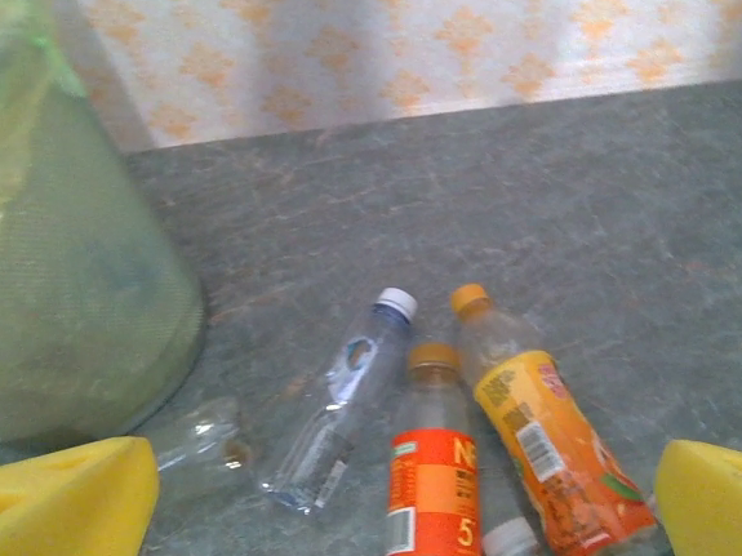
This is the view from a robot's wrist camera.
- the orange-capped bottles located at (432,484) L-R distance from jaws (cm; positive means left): -1.6
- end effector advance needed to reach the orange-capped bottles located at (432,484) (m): 0.150
